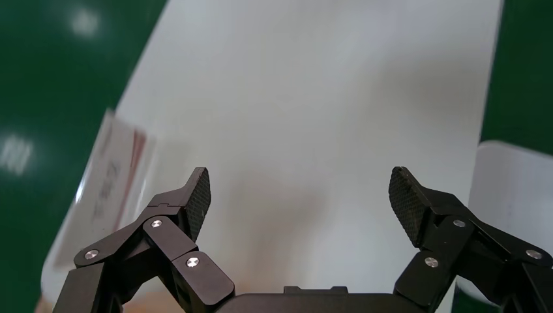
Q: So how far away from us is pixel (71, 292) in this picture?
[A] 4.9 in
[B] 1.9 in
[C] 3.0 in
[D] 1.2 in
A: C
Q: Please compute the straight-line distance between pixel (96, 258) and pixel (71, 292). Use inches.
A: 0.6 in
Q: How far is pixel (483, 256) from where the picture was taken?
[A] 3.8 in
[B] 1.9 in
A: A
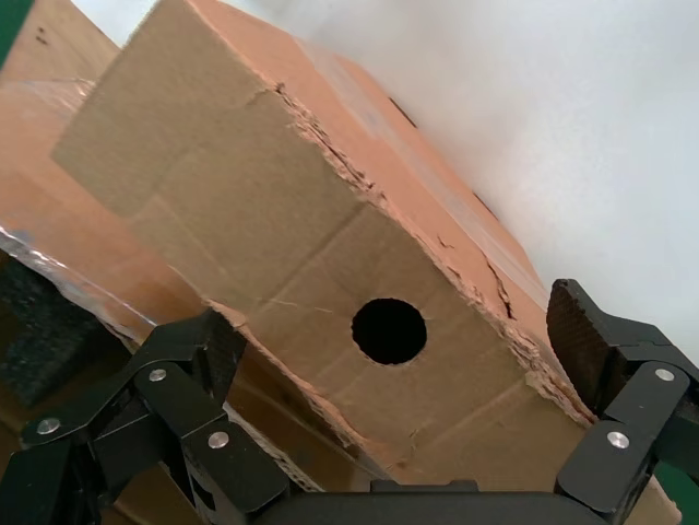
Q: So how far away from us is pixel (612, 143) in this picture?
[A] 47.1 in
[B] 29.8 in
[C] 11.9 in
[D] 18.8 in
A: C
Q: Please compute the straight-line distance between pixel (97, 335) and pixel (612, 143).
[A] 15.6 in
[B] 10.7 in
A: A
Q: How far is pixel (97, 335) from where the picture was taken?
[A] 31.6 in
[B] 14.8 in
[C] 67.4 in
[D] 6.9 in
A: B
